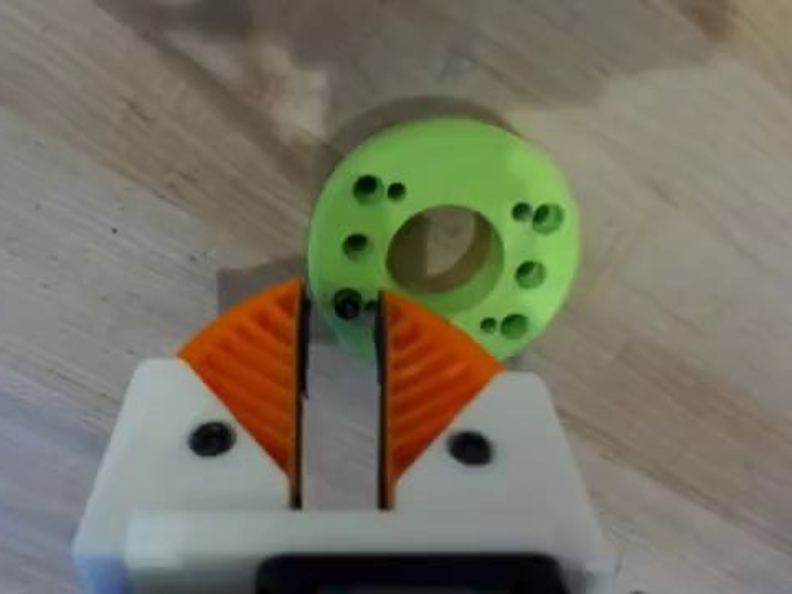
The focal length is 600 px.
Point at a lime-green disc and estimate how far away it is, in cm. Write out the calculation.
Pixel: (433, 164)
Edges: (309, 234), (578, 241)
Size in the image = sqrt((578 - 309)^2 + (241 - 234)^2) = 269 px
Real size ≈ 8.7 cm
Depth = focal length * real size / size in the image = 600 * 8.7 / 269 = 19.4 cm
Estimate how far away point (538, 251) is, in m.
0.20
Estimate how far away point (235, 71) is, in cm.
19.5
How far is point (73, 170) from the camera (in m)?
0.20
